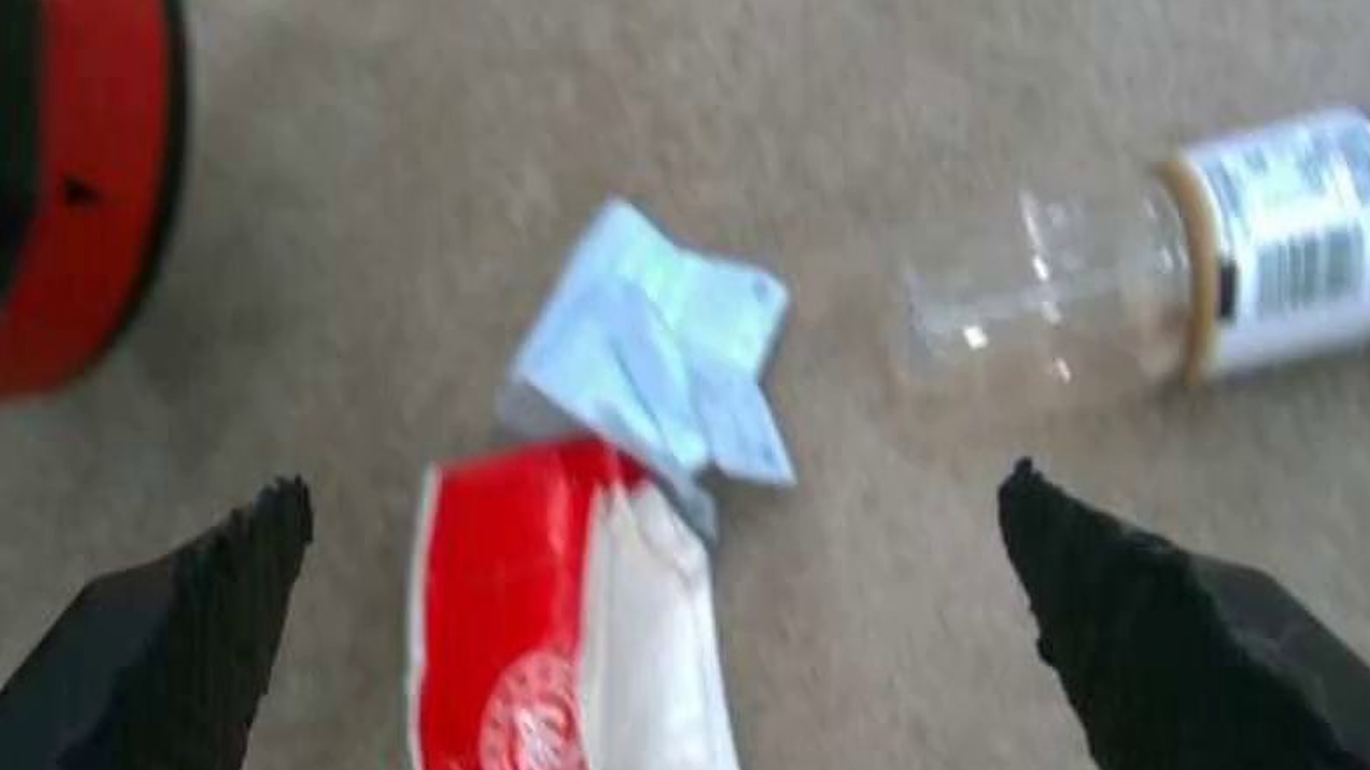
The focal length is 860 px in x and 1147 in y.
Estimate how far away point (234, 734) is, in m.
0.102
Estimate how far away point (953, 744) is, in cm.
26.0
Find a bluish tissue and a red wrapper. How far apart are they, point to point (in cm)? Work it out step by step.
Bluish tissue: at (662, 344), depth: about 28.2 cm
Red wrapper: at (556, 758), depth: about 25.6 cm
Gap in the image plane: about 10.3 cm
Depth gap = 28.2 - 25.6 = 2.6 cm
Total distance = sqrt(gap in the image plane^2 + depth gap^2) = sqrt(10.3^2 + 2.6^2) = 10.6 cm
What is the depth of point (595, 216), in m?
0.347
